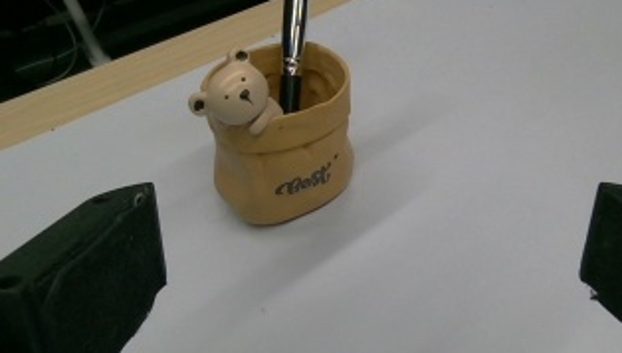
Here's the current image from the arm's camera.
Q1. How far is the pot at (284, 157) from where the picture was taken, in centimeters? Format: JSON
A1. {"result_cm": 22}

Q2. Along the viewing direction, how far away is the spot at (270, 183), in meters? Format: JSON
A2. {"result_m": 0.23}

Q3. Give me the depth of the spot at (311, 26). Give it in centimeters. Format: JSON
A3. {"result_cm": 41}

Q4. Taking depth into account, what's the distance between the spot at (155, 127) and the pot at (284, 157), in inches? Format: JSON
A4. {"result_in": 6}

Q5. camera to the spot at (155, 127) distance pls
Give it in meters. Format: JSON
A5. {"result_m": 0.33}

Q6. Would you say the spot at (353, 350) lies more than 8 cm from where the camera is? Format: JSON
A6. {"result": true}

